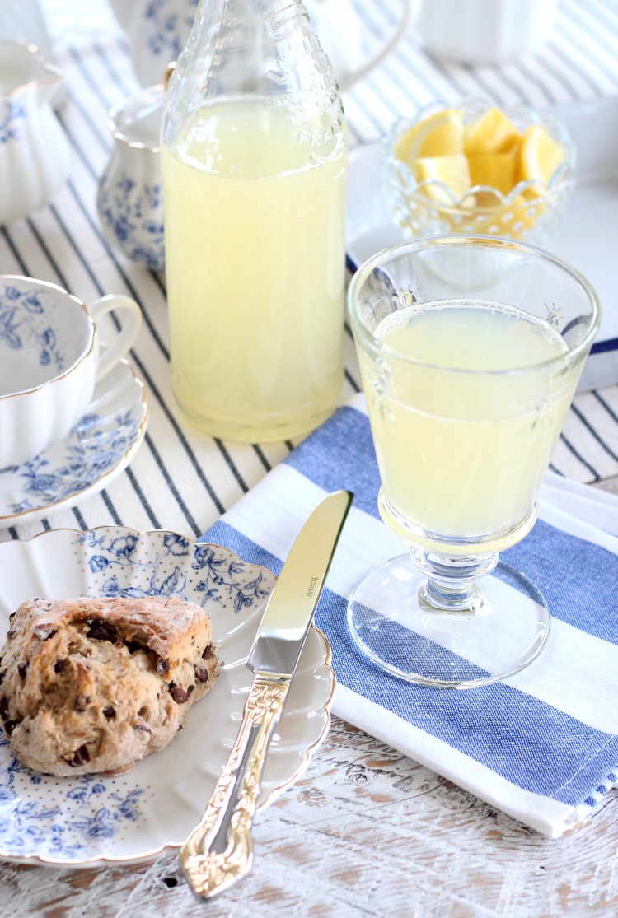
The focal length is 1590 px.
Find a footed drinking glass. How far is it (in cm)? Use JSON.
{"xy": [462, 445], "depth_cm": 53.5}
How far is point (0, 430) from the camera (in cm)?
60.2
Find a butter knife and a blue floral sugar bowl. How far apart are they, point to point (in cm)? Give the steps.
Butter knife: pixel (263, 703), depth: about 52.6 cm
Blue floral sugar bowl: pixel (135, 182), depth: about 71.5 cm
Difference in the image plane: about 21.5 cm
Depth difference = 71.5 - 52.6 = 18.9 cm
Straight-line distance = sqrt(difference in the image plane^2 + depth difference^2) = sqrt(21.5^2 + 18.9^2) = 28.6 cm
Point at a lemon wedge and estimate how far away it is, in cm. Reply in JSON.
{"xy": [433, 137], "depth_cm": 73.1}
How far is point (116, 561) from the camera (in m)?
0.576
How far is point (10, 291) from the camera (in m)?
0.652
